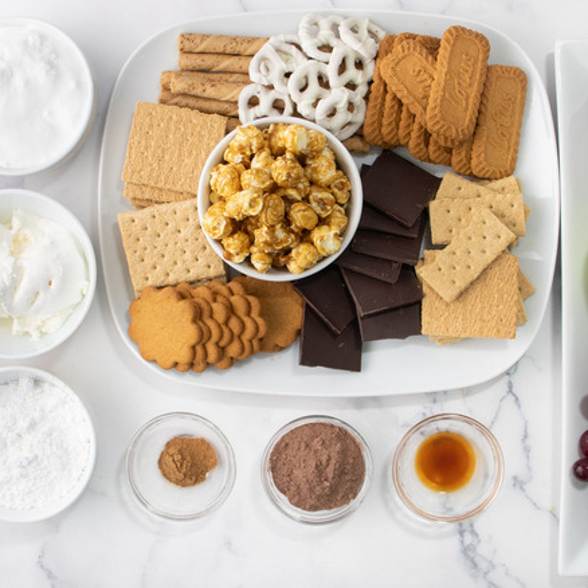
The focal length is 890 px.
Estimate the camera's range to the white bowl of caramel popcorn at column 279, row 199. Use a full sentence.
From the lens, the white bowl of caramel popcorn at column 279, row 199 is about 54.1 cm away.
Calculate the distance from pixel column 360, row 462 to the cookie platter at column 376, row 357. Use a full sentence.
Between pixel column 360, row 462 and the cookie platter at column 376, row 357, the distance is 7.1 cm.
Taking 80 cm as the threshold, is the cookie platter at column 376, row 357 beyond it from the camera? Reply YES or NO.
NO
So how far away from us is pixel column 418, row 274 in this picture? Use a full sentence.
Pixel column 418, row 274 has a depth from the camera of 58.9 cm.
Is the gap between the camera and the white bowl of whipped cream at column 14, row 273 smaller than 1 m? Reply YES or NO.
YES
